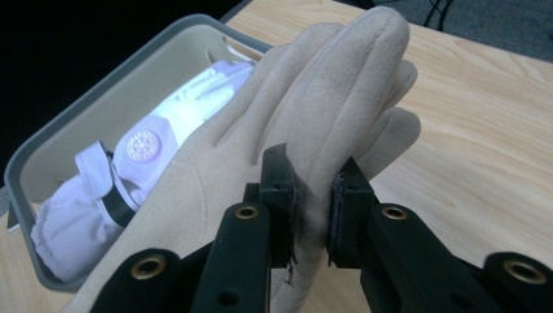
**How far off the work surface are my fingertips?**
The tips are 6.4 inches up.

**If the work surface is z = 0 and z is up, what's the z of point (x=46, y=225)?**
Its height is 3.2 inches.

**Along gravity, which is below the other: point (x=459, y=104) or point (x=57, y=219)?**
It's point (x=459, y=104).

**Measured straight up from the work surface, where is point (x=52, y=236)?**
It's 3.2 inches up.

